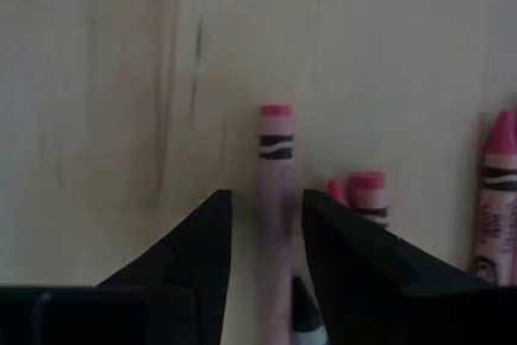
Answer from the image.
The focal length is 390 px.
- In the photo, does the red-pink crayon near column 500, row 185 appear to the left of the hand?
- Nope.
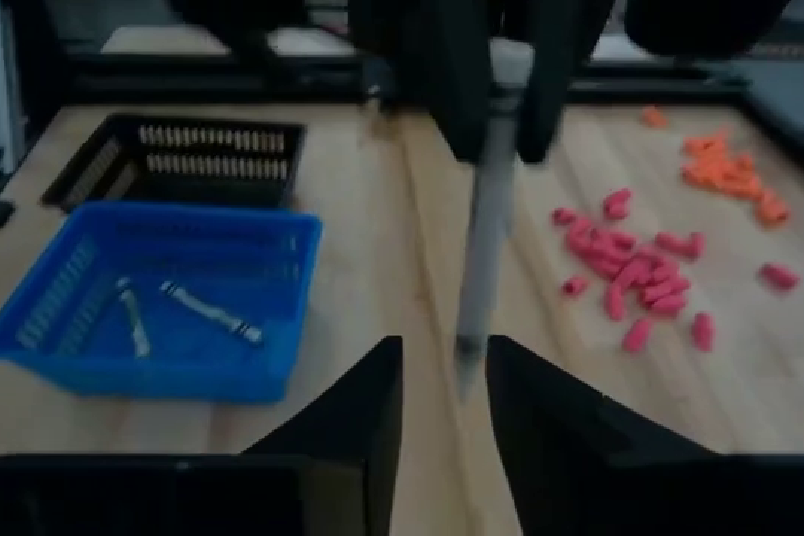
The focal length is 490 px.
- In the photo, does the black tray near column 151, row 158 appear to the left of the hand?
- Yep.
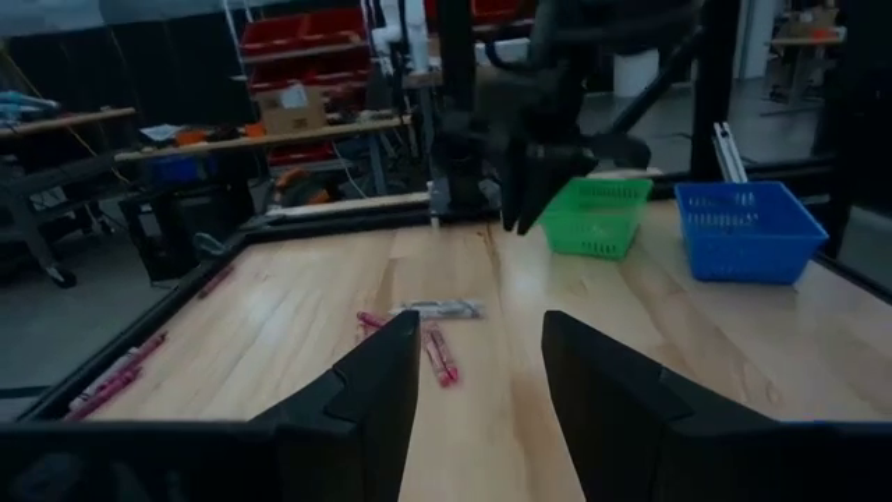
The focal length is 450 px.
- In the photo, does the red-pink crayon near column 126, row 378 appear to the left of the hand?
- Yep.
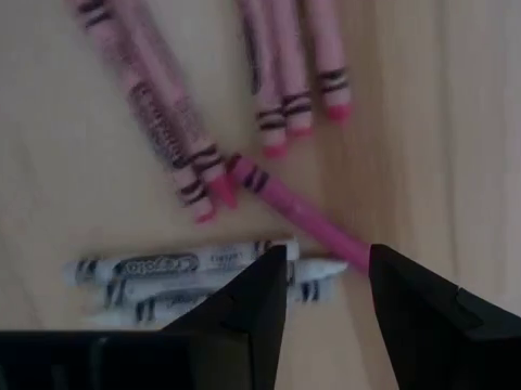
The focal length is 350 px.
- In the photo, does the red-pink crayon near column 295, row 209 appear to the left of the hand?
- Yep.
